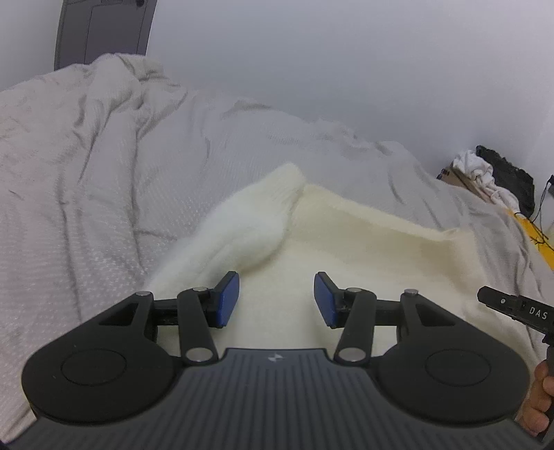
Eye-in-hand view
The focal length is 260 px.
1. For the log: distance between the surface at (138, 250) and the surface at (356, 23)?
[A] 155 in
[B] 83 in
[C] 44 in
[C] 44 in
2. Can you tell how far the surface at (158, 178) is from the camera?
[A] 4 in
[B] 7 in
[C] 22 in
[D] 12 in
[D] 12 in
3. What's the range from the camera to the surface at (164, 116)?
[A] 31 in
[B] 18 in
[B] 18 in
